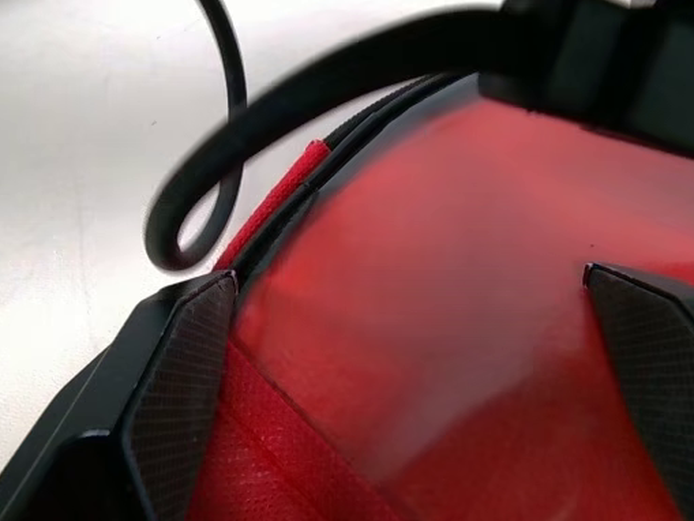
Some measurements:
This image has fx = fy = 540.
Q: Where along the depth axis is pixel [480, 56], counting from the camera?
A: Around 0.065 m.
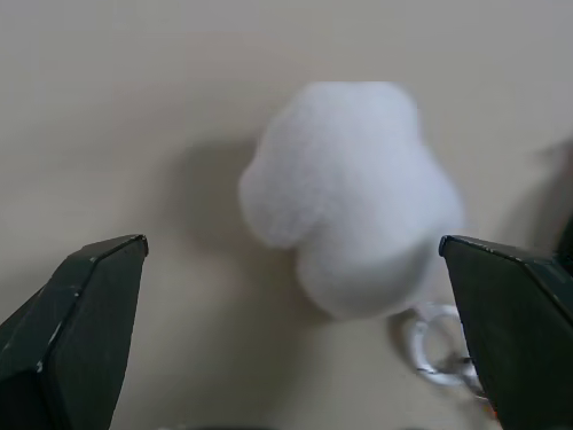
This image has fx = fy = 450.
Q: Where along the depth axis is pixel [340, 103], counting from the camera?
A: Around 0.112 m.
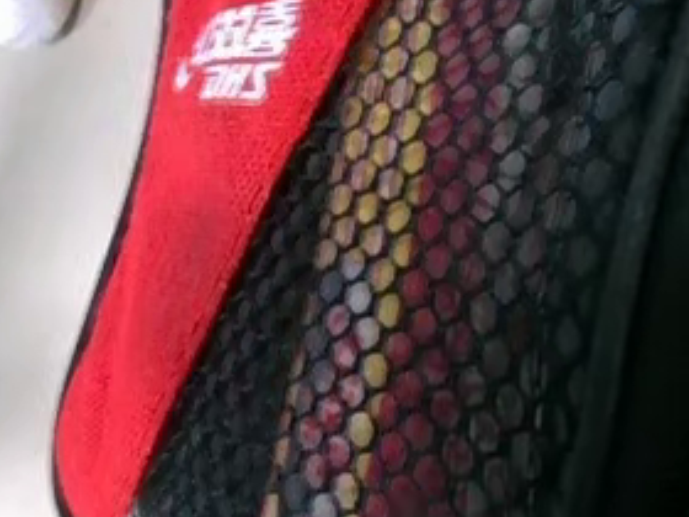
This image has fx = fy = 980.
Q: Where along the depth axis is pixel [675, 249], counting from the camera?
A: Around 0.082 m.
